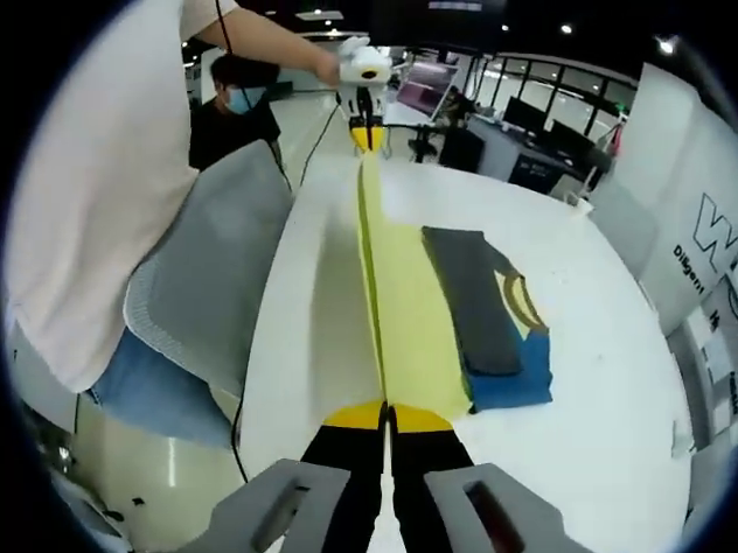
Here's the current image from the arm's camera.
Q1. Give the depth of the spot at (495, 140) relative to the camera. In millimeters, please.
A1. 1988 millimeters

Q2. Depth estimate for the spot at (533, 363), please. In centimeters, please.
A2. 29.9 centimeters

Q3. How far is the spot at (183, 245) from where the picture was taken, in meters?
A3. 0.234 meters

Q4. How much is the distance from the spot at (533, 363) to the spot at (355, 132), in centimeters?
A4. 44.8 centimeters

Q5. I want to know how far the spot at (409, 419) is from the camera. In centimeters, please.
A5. 8.7 centimeters

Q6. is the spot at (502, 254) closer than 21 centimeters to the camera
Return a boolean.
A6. false

